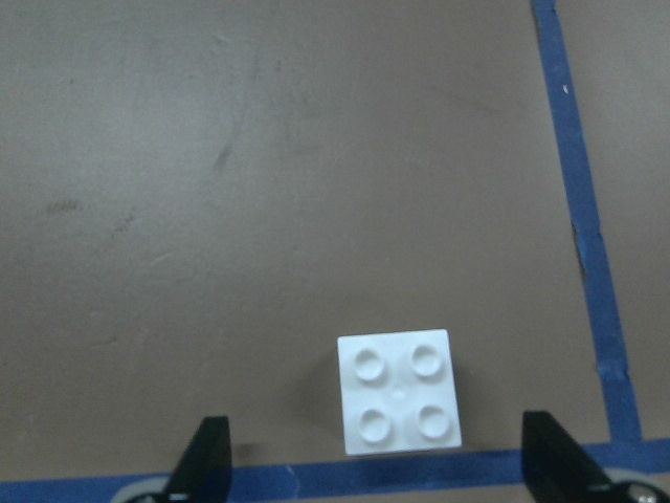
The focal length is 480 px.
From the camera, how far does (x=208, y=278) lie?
16.1 centimetres

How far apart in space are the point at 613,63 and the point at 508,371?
0.400ft

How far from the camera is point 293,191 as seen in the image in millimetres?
169

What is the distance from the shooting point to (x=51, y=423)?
0.490ft

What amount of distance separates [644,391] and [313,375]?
103 mm

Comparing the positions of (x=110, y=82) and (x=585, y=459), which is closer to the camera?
(x=585, y=459)

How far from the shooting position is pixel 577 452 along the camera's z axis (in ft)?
0.396

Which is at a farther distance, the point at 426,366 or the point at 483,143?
the point at 483,143

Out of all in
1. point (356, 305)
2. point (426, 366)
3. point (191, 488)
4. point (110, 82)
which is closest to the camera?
point (191, 488)

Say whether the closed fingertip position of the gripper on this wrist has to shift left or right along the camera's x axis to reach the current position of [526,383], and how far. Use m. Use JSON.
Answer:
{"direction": "right", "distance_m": 0.047}

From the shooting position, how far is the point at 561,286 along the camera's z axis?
15.9 centimetres

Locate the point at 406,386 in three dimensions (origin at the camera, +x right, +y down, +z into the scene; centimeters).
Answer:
(1.8, 3.8, 13.3)

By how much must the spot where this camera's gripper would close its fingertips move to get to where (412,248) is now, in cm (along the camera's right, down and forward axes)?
(1.3, -6.0, 0.3)

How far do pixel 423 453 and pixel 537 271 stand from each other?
0.069m

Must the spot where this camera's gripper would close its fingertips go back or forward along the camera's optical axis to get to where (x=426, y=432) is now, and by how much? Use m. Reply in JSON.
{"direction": "back", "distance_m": 0.032}

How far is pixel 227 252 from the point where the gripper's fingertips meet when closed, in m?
0.077

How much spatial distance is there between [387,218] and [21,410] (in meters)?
0.132

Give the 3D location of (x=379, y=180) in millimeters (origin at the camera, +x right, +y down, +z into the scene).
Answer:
(13, -24, 169)

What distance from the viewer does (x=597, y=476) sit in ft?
0.363

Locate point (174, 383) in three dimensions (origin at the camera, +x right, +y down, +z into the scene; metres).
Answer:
(-0.053, 0.042, 0.152)

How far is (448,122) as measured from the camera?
0.175 m

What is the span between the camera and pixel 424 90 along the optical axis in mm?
178

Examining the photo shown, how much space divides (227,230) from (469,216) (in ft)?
0.272

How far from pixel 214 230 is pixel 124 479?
0.081 m

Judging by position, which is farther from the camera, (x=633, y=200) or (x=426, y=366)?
(x=633, y=200)

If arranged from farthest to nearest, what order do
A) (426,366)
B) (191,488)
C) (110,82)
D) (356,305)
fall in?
(110,82)
(356,305)
(426,366)
(191,488)

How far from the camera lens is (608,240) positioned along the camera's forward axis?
0.534 feet
